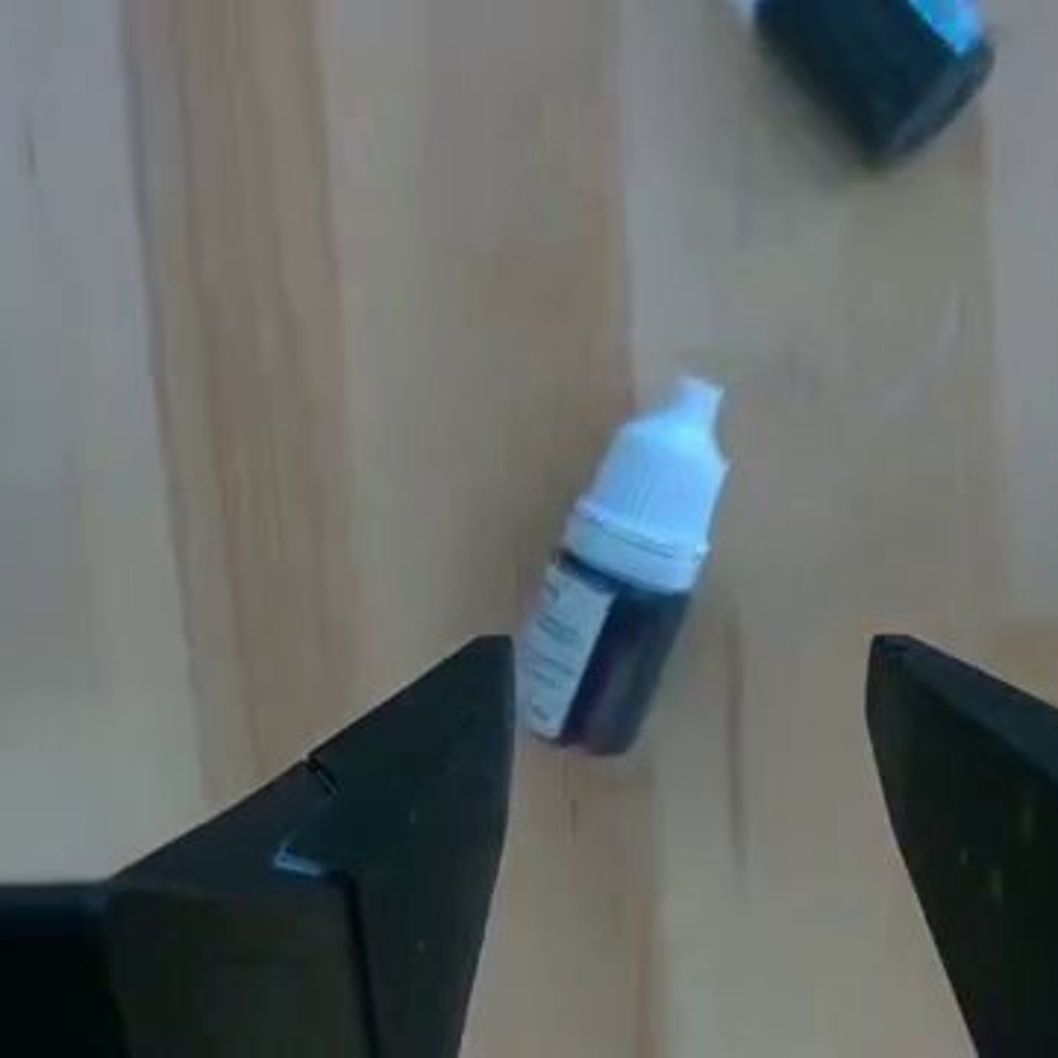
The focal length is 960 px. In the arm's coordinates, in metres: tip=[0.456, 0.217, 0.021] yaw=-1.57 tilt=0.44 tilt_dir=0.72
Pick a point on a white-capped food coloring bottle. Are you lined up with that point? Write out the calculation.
White-capped food coloring bottle: pixel (627, 577)
Spot straight below the gripper: (747, 660)
Error right in the image ≈ -0.012 m
Error up in the image ≈ 0.012 m
Image right, in the arm's axes = (cos(yaw), sin(yaw)) = (cos(-1.57), sin(-1.57)) = (0.001, -1.000)
Image up, in the arm's axes = (-sin(yaw), cos(yaw)) = (1.000, 0.001)
Move = error right * image right + error up * image up = -0.012 * (0.001, -1.000) + 0.012 * (1.000, 0.001) = (0.012, 0.012) m
Goal = tip + move = (0.456, 0.217) + (0.012, 0.012) = (0.468, 0.229) m
Length of the move = sqrt(0.012^2 + 0.012^2) = 0.017 m
Lined up (within 0.02 m)? 0.017 < 0.02, so yes
